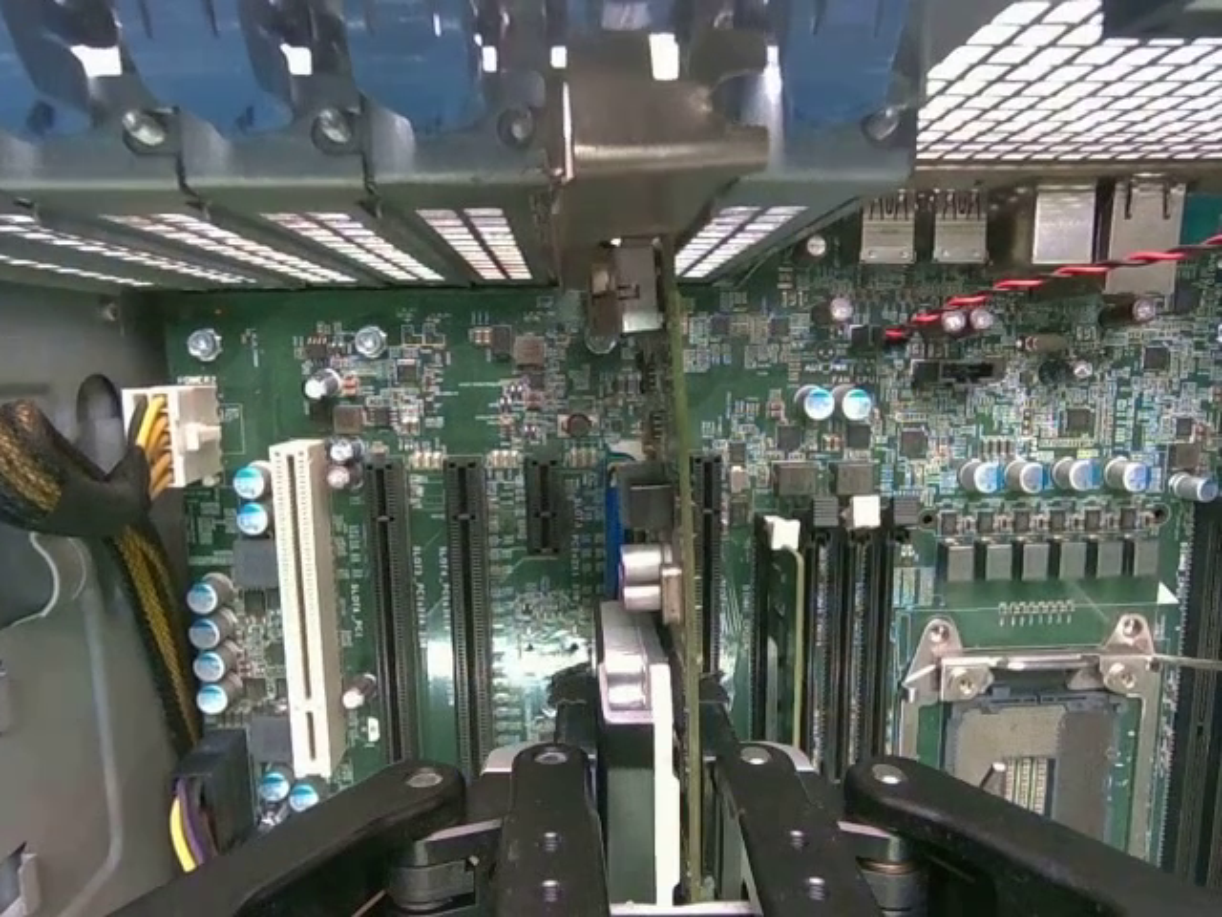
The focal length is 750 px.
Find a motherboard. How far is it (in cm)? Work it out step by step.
Location: (948, 520)
Endpoints: (189, 536), (1191, 561)
Size in pixels = √((1191 − 189)² + (561 − 536)²) = 1002 px
Actual size ≈ 27.6 cm
Distance from the camera = focal length × actual size / size in pixels = 750 × 27.6 / 1002 = 20.7 cm
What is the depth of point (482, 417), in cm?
19.6
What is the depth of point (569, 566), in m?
0.20
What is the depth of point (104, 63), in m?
0.08
